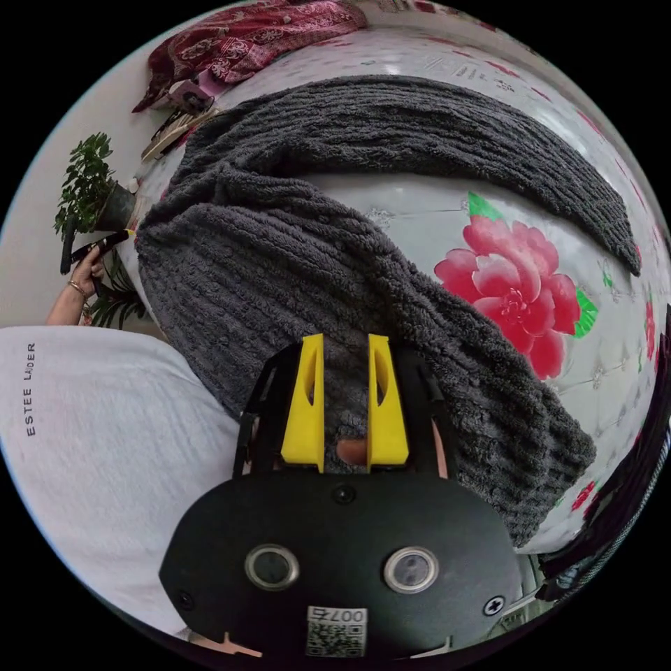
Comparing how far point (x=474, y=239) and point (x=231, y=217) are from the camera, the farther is point (x=231, y=217).
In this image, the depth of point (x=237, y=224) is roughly 0.19 metres.
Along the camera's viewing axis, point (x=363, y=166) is 0.17 metres out.
